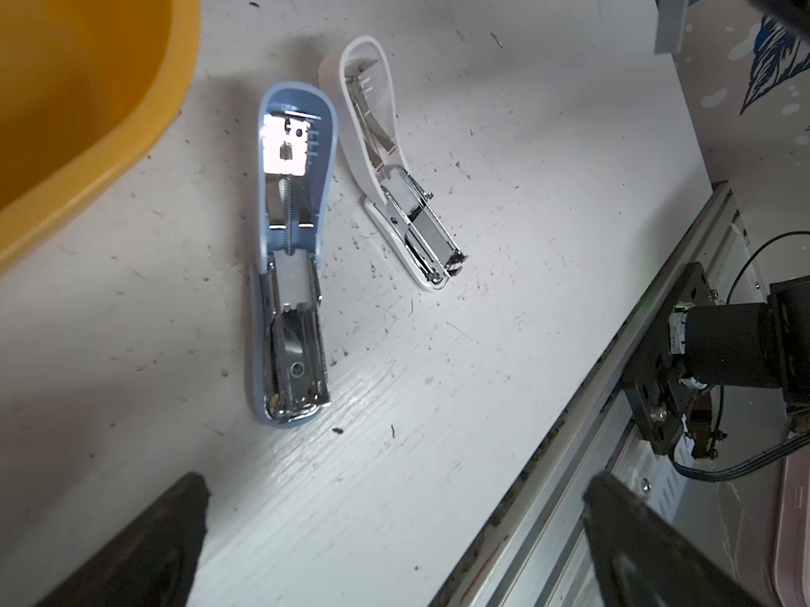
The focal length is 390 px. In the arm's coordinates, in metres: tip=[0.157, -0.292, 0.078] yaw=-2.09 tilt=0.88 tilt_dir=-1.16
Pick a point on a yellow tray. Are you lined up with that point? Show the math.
Yellow tray: pixel (20, 41)
Where the gripper would land, going straight down: (284, 444)
Gap right in the image ≈ -0.090 m
Gap up in the image ≈ 0.117 m
Image right, in the arm's axes = (cos(yaw), sin(yaw)) = (cos(-2.09), sin(-2.09)) = (-0.496, -0.868)
Image up, in the arm's axes = (-sin(yaw), cos(yaw)) = (0.868, -0.496)
Move = gap right × image right + gap up × image up = -0.090 × (-0.496, -0.868) + 0.117 × (0.868, -0.496) = (0.146, 0.020) m
New position = tip + move = (0.157, -0.292) + (0.146, 0.020) = (0.303, -0.272) m
Length of the move = √(0.146² + 0.020²) = 0.147 m
Lined up (within 0.02 m)? 0.147 ≥ 0.02, so no
